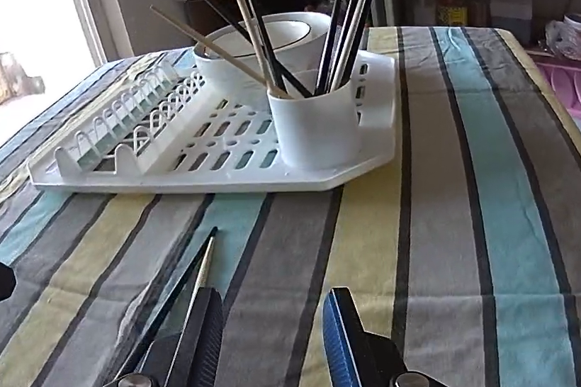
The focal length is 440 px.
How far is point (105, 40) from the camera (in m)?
1.325
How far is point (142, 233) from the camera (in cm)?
33.4
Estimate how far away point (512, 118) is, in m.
0.369
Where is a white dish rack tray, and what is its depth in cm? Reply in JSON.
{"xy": [167, 134], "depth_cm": 43.4}
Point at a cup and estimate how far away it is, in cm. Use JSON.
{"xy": [317, 130], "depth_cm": 31.9}
